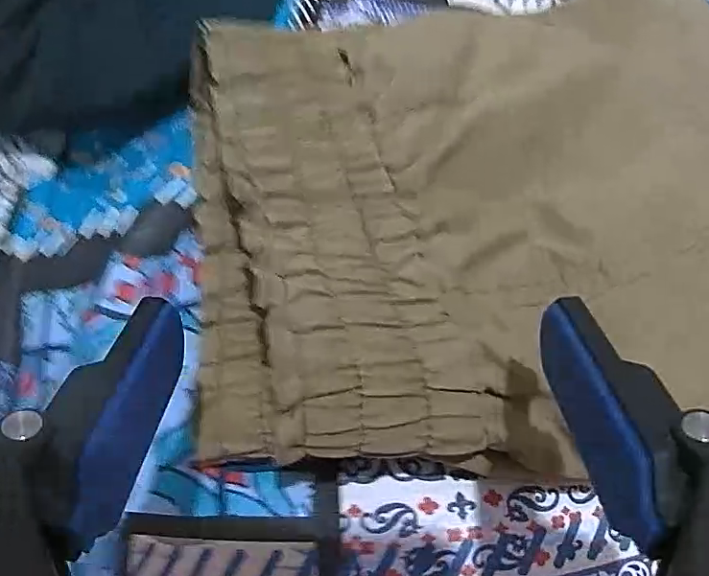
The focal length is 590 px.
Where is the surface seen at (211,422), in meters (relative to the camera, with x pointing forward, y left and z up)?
(0.154, 0.038, -0.037)

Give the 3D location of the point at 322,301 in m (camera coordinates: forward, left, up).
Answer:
(0.168, 0.009, -0.004)

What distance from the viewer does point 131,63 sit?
0.315 metres

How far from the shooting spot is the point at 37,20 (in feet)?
0.973

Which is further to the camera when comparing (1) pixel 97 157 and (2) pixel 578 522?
(1) pixel 97 157

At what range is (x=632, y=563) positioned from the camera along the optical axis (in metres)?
0.142

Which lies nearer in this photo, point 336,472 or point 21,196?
point 336,472

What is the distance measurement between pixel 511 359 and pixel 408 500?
4.9 cm

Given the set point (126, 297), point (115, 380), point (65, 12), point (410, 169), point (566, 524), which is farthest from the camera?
point (65, 12)

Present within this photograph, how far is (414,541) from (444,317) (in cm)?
6.5

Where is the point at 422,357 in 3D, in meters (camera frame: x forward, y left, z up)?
(0.162, -0.019, -0.019)

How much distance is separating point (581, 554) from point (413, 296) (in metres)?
0.091

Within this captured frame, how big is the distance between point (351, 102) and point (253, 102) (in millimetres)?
35

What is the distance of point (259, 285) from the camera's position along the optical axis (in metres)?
0.169

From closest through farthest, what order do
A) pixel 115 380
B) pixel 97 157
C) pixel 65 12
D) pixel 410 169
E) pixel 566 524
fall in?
pixel 115 380
pixel 566 524
pixel 410 169
pixel 65 12
pixel 97 157

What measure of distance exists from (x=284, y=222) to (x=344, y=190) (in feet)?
0.075

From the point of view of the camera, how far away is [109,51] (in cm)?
31.4

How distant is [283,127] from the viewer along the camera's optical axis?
19.4 centimetres

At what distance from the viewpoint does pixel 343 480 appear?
6.29 inches

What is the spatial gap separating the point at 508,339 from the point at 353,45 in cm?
12.7

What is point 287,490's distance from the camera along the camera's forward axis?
16.0 centimetres

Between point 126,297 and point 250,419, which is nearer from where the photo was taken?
point 250,419

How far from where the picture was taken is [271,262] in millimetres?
173
